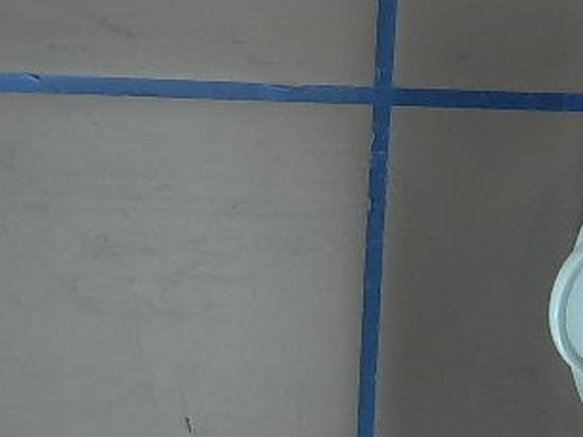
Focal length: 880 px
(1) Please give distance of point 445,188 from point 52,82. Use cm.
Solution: The vector from point 445,188 to point 52,82 has a length of 22.2 centimetres.
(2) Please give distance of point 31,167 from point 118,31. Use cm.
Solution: The vector from point 31,167 to point 118,31 has a length of 9.0 centimetres.
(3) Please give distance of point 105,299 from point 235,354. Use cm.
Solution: The vector from point 105,299 to point 235,354 has a length of 8.0 centimetres.
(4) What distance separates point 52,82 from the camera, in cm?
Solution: Looking through the camera, point 52,82 is about 47.6 centimetres away.
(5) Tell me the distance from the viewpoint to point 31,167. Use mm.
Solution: The depth of point 31,167 is 485 millimetres.
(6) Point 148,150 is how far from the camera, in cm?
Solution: The range from the camera to point 148,150 is 48.0 centimetres.
